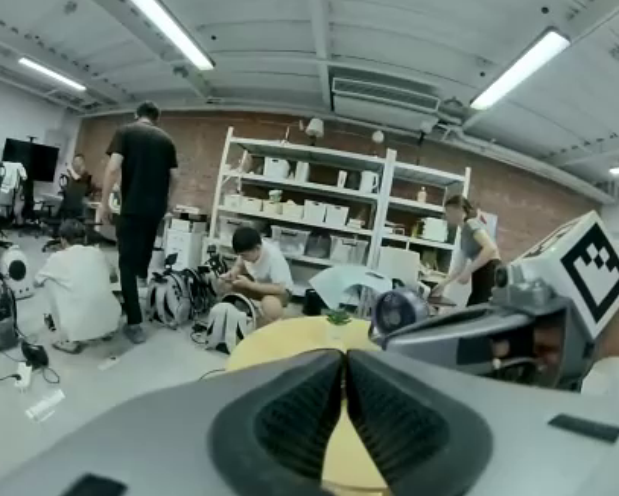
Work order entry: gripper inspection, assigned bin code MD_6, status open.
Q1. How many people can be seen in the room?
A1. Five

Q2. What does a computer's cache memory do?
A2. It keeps frequently used data close to the processor so it can be reached quickly.

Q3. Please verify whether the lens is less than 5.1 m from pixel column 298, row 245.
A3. Yes

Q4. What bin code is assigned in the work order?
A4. MD_6

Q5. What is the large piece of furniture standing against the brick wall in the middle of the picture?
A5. A white shelving unit

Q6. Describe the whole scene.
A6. This is a busy indoor workspace with a brick wall, white storage shelves and bright ceiling lights. Several people are standing, crouching or sitting among backpacks and equipment on the floor. Dark gripper jaws fill the foreground above a yellow surface.

